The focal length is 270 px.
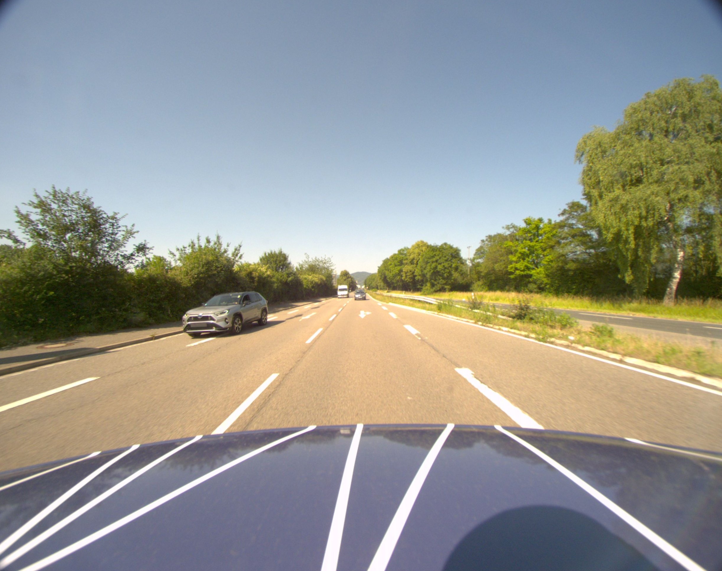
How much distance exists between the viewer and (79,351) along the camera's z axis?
828 cm

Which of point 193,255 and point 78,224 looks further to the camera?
point 193,255

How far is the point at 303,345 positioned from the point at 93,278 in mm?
9526

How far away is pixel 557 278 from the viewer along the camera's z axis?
35953mm

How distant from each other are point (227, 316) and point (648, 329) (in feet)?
56.5

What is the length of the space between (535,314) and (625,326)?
6501mm

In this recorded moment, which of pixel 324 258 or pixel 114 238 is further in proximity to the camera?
pixel 324 258

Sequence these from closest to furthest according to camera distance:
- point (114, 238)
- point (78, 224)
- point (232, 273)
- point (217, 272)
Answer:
point (78, 224), point (114, 238), point (217, 272), point (232, 273)

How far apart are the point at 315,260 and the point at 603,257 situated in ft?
159

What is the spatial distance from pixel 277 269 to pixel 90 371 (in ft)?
92.8

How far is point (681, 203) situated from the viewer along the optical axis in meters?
14.8

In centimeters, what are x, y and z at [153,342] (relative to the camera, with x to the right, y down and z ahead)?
(-789, 217, 1016)

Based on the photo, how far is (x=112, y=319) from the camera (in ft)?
37.9

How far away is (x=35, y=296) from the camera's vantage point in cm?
920

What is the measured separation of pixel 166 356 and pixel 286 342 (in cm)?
336

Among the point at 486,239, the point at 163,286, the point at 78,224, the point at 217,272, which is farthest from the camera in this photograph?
the point at 486,239

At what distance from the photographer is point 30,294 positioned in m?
9.04

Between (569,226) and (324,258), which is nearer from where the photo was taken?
(569,226)

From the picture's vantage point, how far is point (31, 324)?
8.96m

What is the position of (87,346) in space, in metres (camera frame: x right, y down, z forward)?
(-9.12, 2.04, 8.91)

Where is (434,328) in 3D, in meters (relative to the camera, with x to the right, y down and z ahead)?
(3.01, 1.77, 10.94)

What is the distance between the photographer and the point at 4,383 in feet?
19.5

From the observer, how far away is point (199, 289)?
16.9 metres
